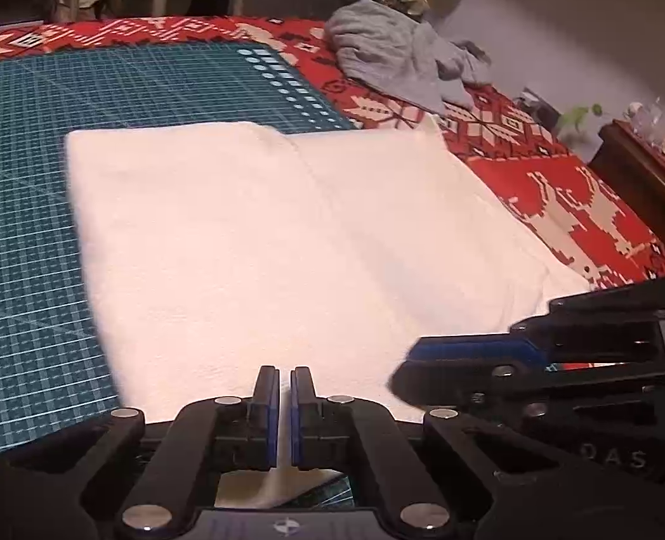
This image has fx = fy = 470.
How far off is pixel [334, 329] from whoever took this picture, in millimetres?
200 mm
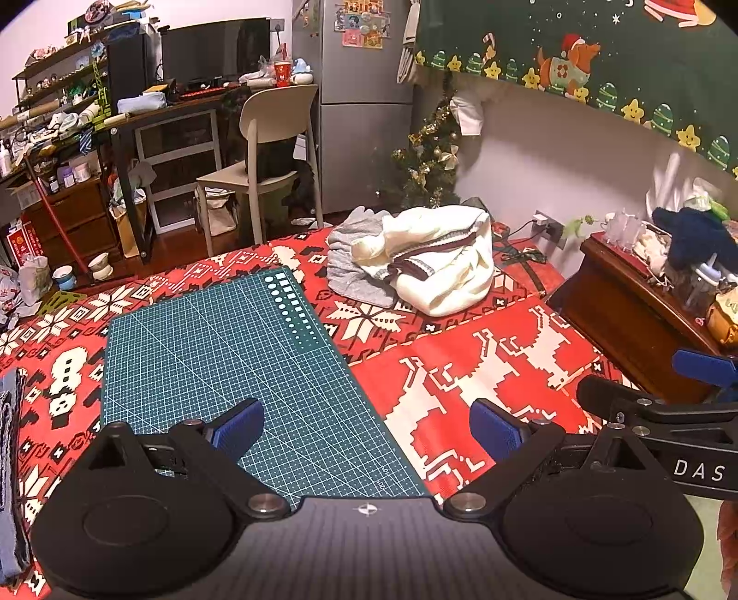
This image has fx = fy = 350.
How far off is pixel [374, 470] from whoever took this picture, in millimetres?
286 mm
